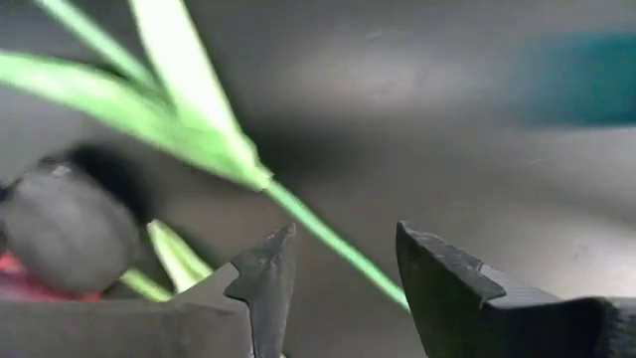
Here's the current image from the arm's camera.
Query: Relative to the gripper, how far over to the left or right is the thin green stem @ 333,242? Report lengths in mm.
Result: left: 3 millimetres
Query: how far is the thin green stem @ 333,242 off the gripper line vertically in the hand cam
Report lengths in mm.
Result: down: 30 millimetres
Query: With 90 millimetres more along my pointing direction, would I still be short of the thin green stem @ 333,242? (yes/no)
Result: no
